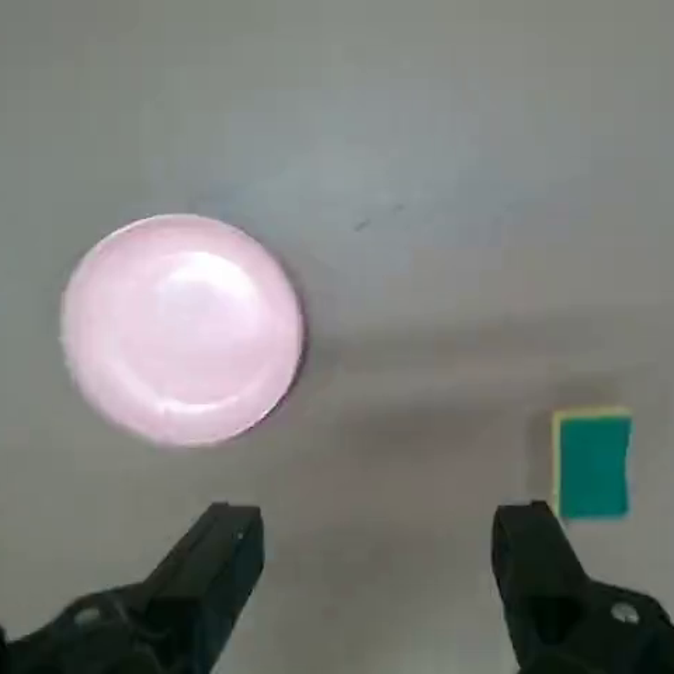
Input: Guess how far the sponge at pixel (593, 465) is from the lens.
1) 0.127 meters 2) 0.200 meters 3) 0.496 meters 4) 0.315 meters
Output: 3)
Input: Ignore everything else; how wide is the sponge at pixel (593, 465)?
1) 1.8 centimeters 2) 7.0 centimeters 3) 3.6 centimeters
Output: 2)
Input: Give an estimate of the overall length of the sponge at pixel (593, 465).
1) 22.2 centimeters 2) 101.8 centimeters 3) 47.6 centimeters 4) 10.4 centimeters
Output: 4)
